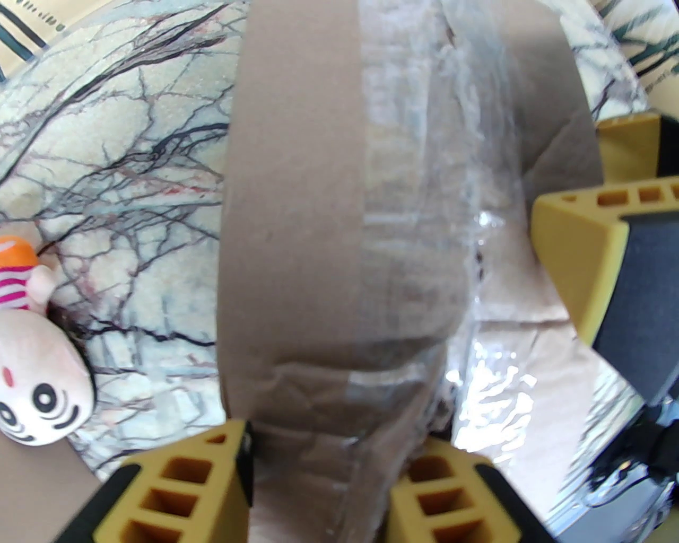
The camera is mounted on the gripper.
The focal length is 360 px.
sideways alignment to the plush toy ... 17 centimetres left
